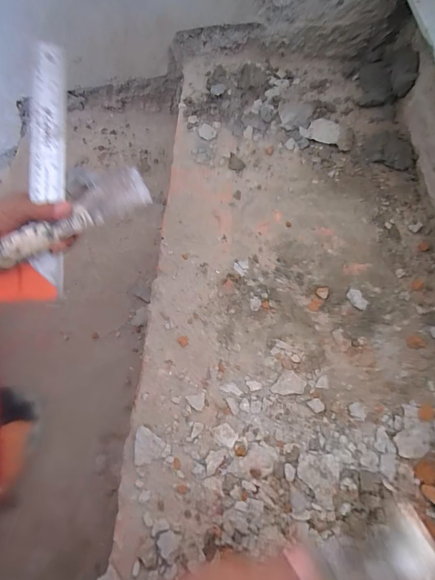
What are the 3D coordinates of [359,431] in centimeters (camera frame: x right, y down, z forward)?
(15.4, 15.0, 42.6)

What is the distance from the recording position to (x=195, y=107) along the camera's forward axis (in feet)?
1.848

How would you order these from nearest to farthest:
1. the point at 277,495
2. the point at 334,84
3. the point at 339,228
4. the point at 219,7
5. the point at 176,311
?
the point at 277,495, the point at 176,311, the point at 339,228, the point at 334,84, the point at 219,7

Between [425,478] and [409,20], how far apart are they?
67.7 centimetres

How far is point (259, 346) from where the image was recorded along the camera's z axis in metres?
0.449

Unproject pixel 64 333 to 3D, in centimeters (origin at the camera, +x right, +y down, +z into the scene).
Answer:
(-26.3, 6.9, 57.5)

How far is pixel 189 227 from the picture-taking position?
489 millimetres

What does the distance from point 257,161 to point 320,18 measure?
29.0cm

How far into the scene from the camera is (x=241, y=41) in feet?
1.909

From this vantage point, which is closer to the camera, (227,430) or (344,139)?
(227,430)

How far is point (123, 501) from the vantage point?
1.279 feet

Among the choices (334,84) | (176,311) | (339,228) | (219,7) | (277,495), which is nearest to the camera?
(277,495)

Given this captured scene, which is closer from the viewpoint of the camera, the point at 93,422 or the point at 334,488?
the point at 334,488

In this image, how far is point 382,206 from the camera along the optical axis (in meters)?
0.529

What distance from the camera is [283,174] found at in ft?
1.770

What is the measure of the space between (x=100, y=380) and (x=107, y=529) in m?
0.186

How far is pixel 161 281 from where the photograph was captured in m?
0.467

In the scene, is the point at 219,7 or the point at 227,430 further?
the point at 219,7

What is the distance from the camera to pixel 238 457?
1.326 ft

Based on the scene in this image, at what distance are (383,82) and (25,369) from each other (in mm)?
789

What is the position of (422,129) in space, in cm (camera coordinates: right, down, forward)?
(31.8, -25.5, 52.5)

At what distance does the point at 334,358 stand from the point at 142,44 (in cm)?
65.0

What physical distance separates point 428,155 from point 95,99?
0.662m
